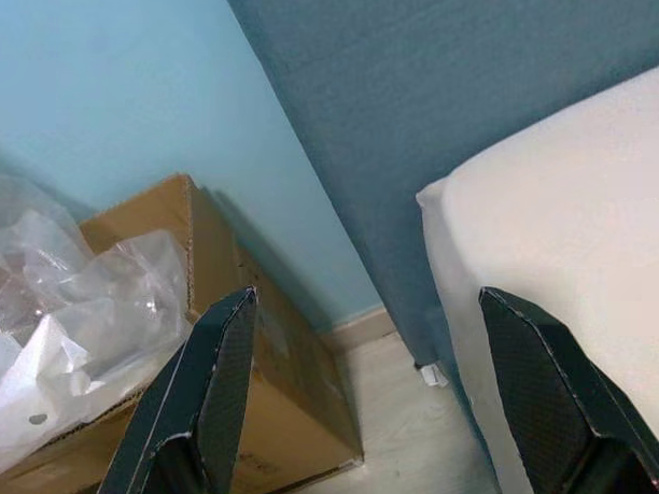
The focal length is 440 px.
the spot at [234, 325] z distance from camera (centimeters): 9.1
est. distance the spot at [517, 197] to the spot at [15, 371] (centimeters): 34.9
est. distance the spot at [234, 325] to the spot at [235, 245] (centimeters): 45.6
